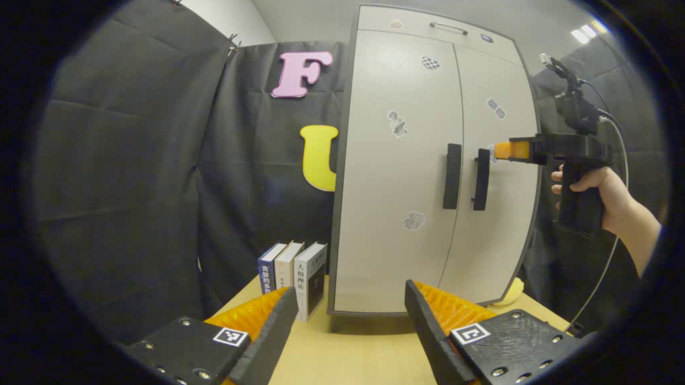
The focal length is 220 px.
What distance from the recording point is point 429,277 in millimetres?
473

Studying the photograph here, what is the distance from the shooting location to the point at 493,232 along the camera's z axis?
44.8cm

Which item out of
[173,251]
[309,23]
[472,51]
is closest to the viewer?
[472,51]

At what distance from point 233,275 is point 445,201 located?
3.689ft

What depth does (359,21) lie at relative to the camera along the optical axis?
401 mm

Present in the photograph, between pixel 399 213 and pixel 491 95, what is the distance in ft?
1.411

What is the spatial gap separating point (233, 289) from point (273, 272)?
739 millimetres

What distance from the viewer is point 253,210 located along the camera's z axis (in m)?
0.979

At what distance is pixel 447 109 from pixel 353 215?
0.353 metres

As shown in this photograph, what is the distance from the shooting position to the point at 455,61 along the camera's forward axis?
39.7 cm

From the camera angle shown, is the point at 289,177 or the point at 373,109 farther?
the point at 289,177

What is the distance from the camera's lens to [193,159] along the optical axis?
0.831 m

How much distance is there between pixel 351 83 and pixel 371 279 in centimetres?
53.1

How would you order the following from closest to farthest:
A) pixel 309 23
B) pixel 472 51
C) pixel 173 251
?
pixel 472 51 → pixel 173 251 → pixel 309 23

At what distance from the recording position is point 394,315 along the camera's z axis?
0.497 m

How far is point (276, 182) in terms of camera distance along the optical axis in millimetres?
958

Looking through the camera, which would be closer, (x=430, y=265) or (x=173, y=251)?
(x=430, y=265)

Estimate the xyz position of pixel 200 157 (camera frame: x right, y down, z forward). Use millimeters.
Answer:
(-733, -194, 907)

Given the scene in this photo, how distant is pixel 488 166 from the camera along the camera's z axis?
373 mm

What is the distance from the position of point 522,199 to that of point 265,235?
1.064 metres

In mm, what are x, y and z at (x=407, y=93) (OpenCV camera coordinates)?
(148, -255, 419)

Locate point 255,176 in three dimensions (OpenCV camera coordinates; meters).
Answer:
(-0.415, -0.082, 0.957)
